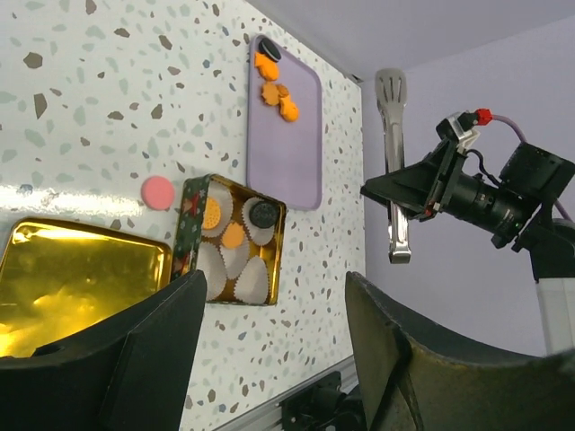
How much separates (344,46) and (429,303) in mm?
660

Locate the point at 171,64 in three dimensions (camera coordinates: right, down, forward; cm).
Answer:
(-17.0, -21.5, 48.5)

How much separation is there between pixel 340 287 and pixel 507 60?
650 mm

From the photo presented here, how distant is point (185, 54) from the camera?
1.659ft

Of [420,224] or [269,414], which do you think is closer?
[269,414]

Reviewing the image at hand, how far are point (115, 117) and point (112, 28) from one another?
0.110 m

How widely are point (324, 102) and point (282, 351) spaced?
54.9cm

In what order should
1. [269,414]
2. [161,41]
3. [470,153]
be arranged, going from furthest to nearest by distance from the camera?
1. [470,153]
2. [269,414]
3. [161,41]

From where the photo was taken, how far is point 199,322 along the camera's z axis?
0.135m

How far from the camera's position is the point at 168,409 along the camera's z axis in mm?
101

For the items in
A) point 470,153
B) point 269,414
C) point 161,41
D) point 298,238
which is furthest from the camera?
point 470,153

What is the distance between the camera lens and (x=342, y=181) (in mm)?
862

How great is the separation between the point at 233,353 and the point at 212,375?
1.84 inches

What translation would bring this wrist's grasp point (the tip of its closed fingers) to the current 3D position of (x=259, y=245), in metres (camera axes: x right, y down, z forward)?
(-0.047, 0.020, 0.422)

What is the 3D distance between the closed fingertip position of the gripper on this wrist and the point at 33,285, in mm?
319

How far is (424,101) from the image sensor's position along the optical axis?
907 mm

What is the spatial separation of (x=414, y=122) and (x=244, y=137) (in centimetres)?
52.7

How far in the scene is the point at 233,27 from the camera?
0.586 m

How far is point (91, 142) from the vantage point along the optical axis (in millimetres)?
395

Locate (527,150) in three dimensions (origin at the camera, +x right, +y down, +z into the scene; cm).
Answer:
(28.6, -8.3, 42.3)

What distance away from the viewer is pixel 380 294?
0.112 m

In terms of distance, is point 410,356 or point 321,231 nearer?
point 410,356

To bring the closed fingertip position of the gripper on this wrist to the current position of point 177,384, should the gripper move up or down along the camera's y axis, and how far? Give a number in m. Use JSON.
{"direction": "down", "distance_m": 0.028}

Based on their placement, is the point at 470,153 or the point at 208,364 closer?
the point at 208,364

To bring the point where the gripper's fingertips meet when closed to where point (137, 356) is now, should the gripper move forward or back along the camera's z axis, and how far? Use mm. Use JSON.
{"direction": "back", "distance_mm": 68}

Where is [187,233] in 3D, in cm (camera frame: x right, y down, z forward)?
(-14.0, 2.0, 46.2)

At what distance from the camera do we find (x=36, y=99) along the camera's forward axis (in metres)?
0.354
